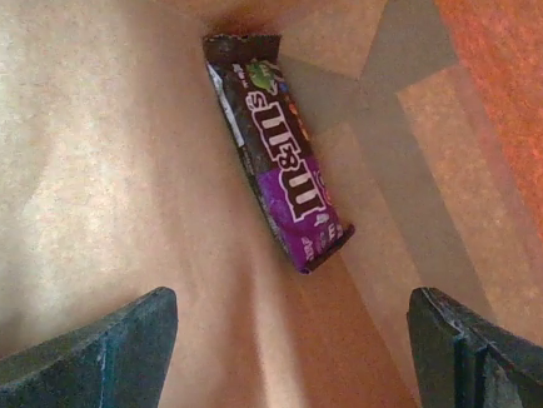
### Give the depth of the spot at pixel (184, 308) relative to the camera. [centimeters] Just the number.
18.4

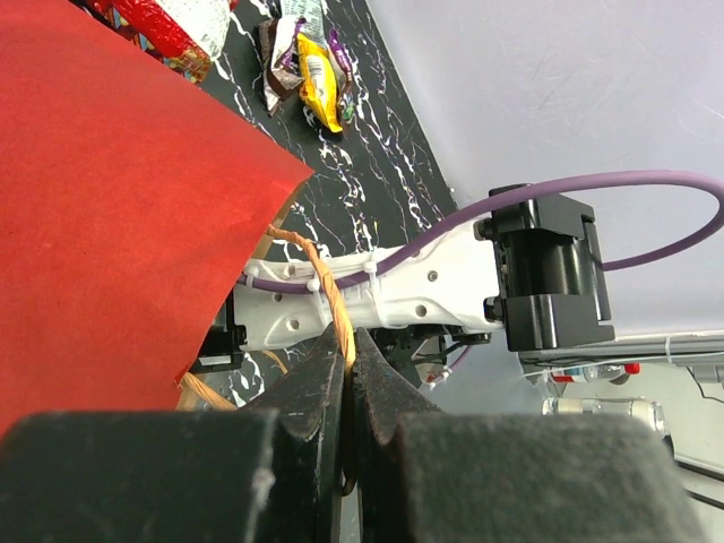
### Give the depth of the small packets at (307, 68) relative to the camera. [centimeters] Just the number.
55.3

